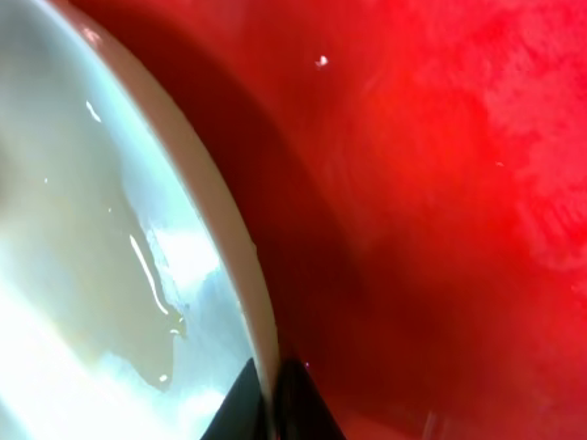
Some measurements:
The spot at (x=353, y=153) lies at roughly 8.0 centimeters from the camera.
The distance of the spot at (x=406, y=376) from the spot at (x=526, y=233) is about 3.8 centimeters.
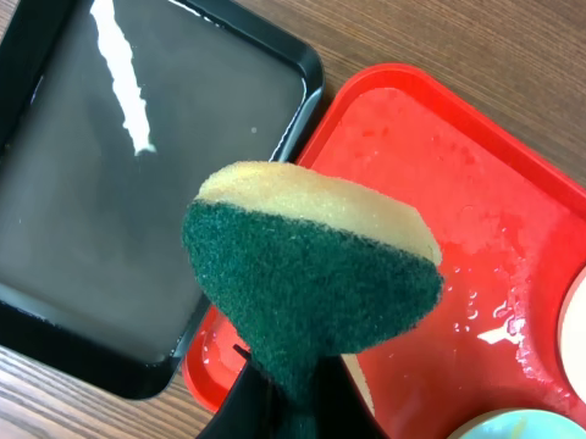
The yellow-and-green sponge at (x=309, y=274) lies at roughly 7.5 centimeters from the camera.
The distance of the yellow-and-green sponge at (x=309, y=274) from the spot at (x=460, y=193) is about 27.3 centimeters.
